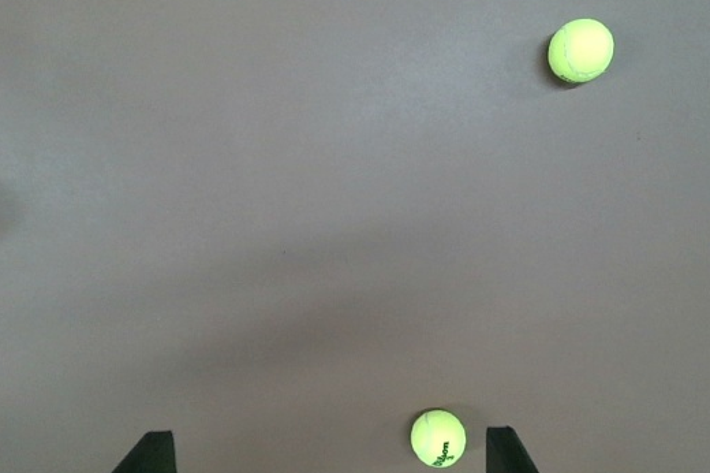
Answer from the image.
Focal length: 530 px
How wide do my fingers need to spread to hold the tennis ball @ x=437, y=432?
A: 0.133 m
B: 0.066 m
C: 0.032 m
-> B
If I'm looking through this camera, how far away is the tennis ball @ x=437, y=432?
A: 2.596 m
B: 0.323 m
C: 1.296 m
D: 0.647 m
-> D
